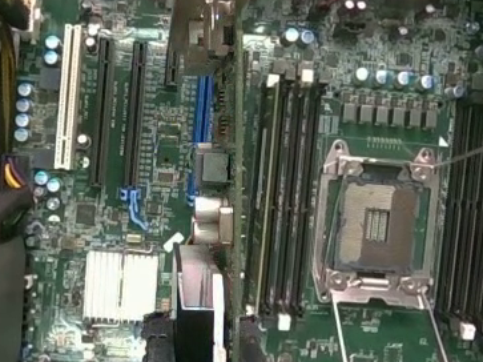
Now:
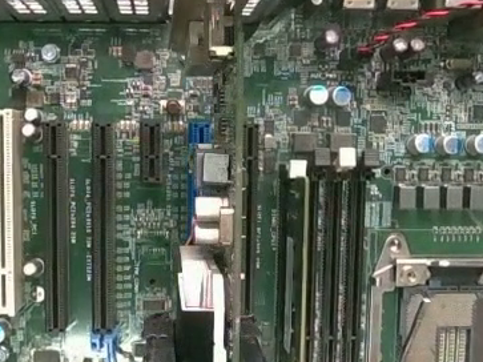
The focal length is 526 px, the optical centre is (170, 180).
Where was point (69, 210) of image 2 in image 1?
[112, 103]
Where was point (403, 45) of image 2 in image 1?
[352, 5]
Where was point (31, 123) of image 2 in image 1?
[92, 37]
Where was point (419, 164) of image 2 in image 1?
[360, 91]
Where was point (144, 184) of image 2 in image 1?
[166, 89]
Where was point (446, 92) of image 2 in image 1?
[381, 42]
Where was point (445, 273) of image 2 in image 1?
[373, 169]
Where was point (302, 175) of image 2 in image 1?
[275, 84]
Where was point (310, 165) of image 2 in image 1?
[281, 80]
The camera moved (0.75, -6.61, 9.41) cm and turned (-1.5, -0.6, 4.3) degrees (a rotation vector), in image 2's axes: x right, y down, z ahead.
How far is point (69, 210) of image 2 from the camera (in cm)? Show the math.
In image 1: (112, 103)
Lens distortion: small
Corrected for the turn = (112, 103) rotated by (1.5, 0.6, -4.3) degrees = (111, 93)
Disparity in y = 93 - 210 = -117 px
Pixels from centre = 93 - 180 = -87 px
Depth = (focal length * move down - pixels from centre * move ahead) / disparity = (526 * (-6.61) - (-87) * 9.41) / (-117) = (-3476.86 - (-818.67)) / (-117) = -2658.19 / (-117) = 22.7 cm
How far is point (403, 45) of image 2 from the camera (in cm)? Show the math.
In image 1: (352, 5)
Lens distortion: small
Corrected for the turn = (352, 5) rotated by (1.5, 0.6, -4.3) degrees = (346, -25)
Disparity in y = -25 - 45 = -70 px
Pixels from centre = -25 - 180 = -205 px
Depth = (focal length * move down - pixels from centre * move ahead) / disparity = (526 * (-6.61) - (-205) * 9.41) / (-70) = (-3476.86 - (-1929.05)) / (-70) = -1547.81 / (-70) = 22.1 cm
